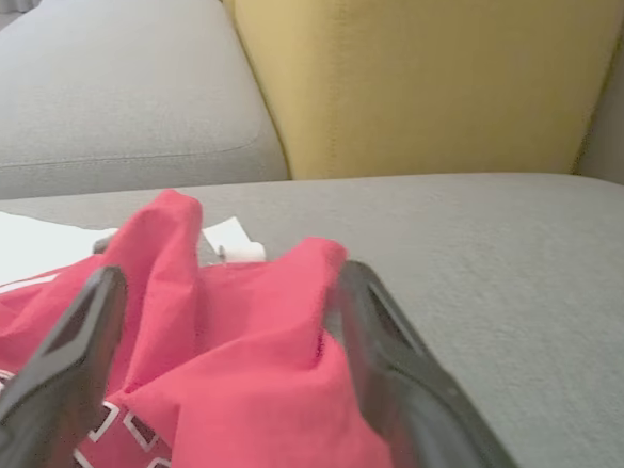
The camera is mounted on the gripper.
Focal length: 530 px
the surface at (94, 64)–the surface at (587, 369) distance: 74.7 centimetres
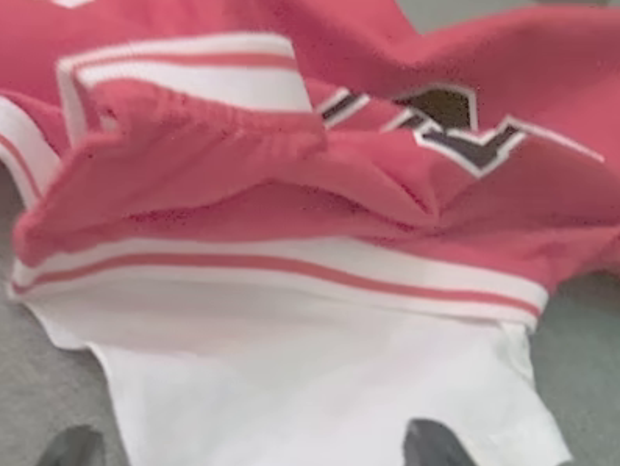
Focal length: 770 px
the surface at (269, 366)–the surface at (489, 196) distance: 8.7 centimetres
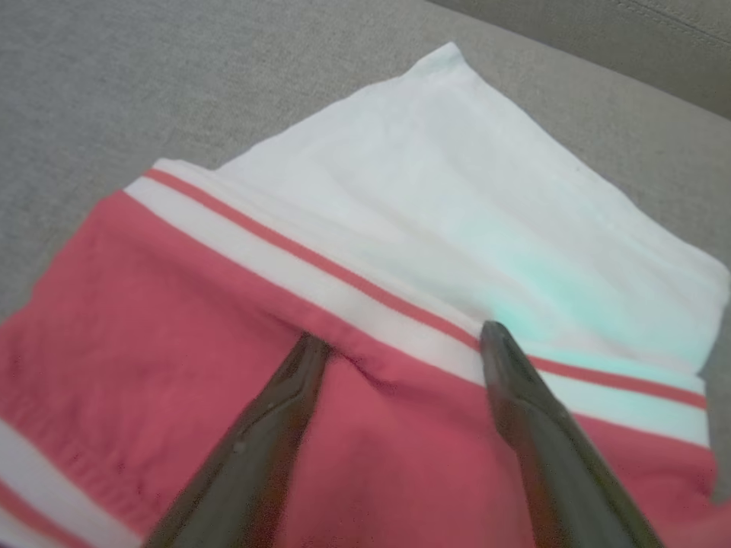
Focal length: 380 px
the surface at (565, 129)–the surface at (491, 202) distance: 4.8 centimetres
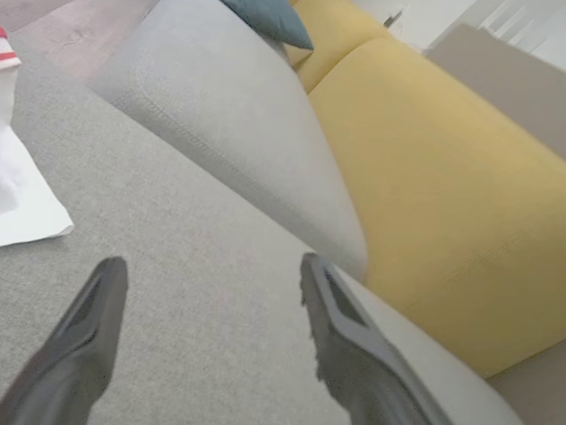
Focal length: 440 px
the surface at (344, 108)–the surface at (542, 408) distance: 92.0 centimetres
